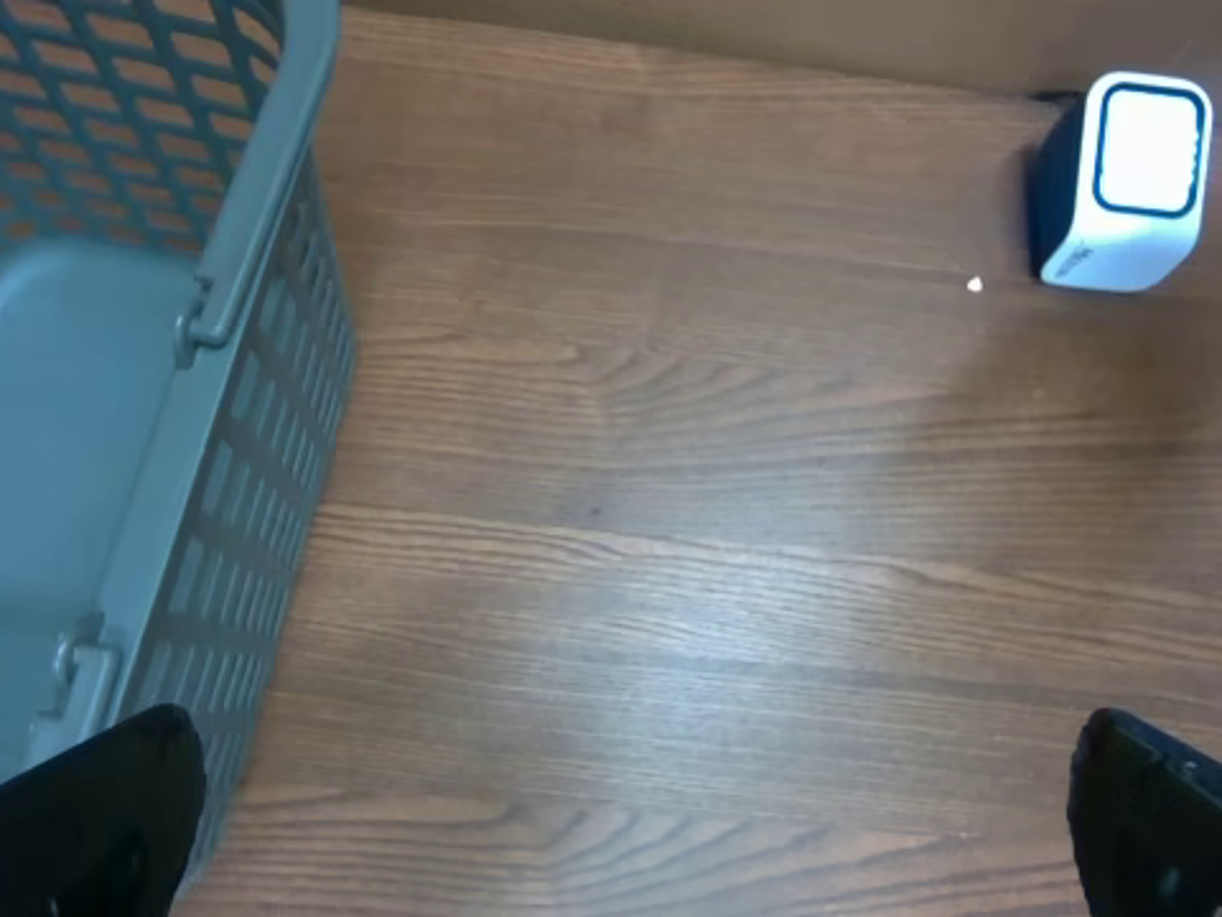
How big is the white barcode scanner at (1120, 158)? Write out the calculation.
True size ≈ 14.1 cm
Endpoints: (1106, 288), (1130, 73)
Size in the image = √((1130 − 1106)² + (288 − 73)²) = 216 px
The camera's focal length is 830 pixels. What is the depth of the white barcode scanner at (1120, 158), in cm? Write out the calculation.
Distance from the camera = focal length × true size ÷ size in the image = 830 × 14.1 ÷ 216 = 54.2 cm
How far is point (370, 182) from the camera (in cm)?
57.7
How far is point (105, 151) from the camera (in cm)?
43.0
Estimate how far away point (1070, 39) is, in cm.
59.1
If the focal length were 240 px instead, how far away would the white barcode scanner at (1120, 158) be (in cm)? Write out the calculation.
Distance from the camera = focal length × true size ÷ size in the image = 240 × 14.1 ÷ 216 = 15.7 cm
